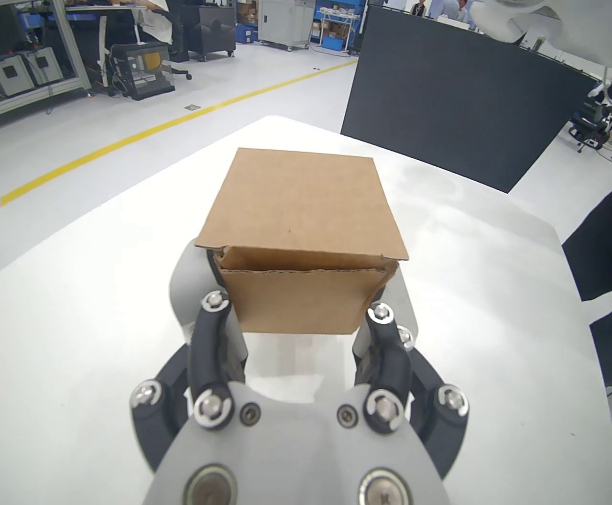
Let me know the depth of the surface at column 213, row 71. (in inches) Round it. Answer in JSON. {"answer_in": 121}
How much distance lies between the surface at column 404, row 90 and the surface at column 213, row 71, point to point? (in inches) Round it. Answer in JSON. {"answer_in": 134}
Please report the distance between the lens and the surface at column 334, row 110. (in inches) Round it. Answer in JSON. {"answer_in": 102}
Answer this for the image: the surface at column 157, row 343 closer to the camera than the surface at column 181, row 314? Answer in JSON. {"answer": false}
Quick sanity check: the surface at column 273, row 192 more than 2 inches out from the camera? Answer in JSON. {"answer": true}
